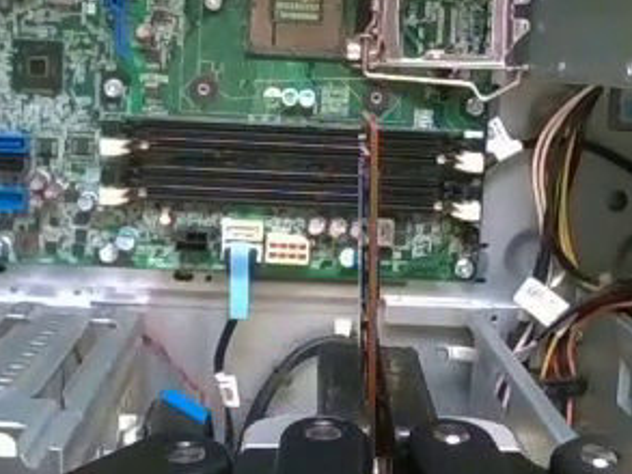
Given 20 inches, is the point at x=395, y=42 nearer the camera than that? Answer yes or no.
yes
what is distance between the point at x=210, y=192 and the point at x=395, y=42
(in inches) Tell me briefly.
Somewhere around 4.0 inches.
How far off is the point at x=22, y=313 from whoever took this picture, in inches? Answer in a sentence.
It's roughly 14.7 inches from the lens.
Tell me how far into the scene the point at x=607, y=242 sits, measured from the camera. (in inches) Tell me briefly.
Around 15.6 inches.
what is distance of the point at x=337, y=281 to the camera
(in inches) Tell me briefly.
Approximately 15.4 inches.
